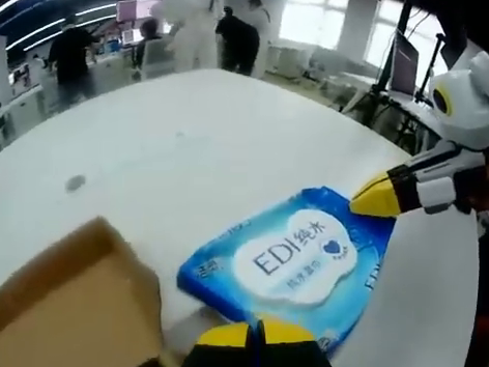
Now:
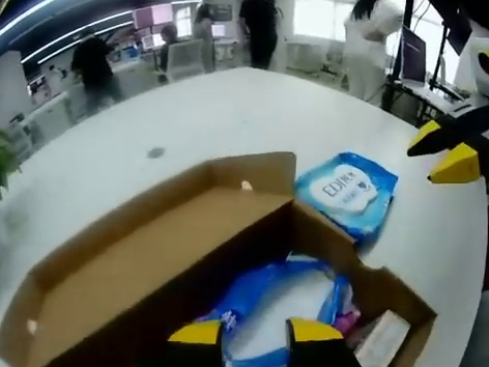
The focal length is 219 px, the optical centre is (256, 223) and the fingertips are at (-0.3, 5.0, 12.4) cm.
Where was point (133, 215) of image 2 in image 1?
[30, 282]
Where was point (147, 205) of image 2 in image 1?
[43, 272]
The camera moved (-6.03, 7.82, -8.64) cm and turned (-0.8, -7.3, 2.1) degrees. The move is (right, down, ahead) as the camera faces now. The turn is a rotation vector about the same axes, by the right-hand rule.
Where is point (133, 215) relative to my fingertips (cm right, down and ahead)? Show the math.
Same point in image 1: (30, 282)
Lens distortion: too large to triangulate
Depth by eye ≈ 24.1 cm
Right of the camera ≈ -15.3 cm
Down from the camera ≈ -1.0 cm
Offset = (right, down, depth) − fingertips = (-15.3, -1.0, 24.1) − (-0.3, 5.0, 12.4) = (-15.0, -6.0, 11.7) cm
Between the fingers? no
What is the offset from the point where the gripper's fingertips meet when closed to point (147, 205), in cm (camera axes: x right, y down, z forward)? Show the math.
Same point in image 1: (43, 272)
Lens distortion: too large to triangulate
Depth by eye ≈ 25.0 cm
Right of the camera ≈ -13.6 cm
Down from the camera ≈ -2.2 cm
Offset = (right, down, depth) − fingertips = (-13.6, -2.2, 25.0) − (-0.3, 5.0, 12.4) = (-13.3, -7.2, 12.6) cm
Between the fingers? no
